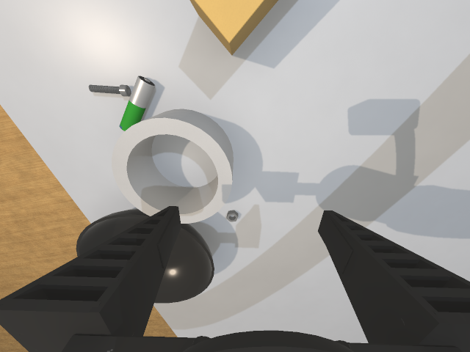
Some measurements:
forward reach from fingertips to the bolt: 8.2 cm
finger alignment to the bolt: Left 11.9 cm, then up 7.4 cm
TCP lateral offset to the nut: Left 1.4 cm
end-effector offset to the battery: Left 9.5 cm, then up 6.3 cm, then forward 7.5 cm
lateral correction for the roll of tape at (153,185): Left
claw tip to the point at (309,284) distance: 26.2 cm
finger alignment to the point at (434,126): Right 18.4 cm, then up 4.1 cm
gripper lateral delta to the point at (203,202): Left 4.2 cm
